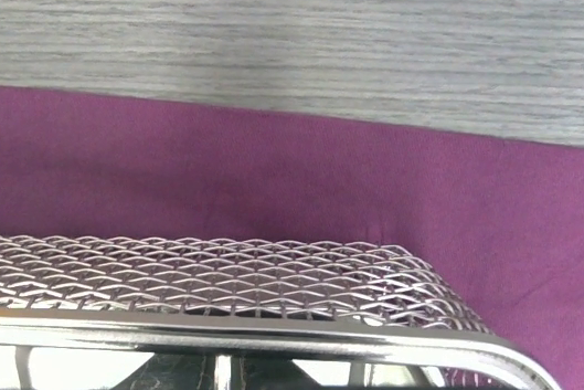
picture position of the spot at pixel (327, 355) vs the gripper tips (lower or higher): lower
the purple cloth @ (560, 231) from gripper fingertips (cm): 10.6
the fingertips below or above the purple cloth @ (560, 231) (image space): below
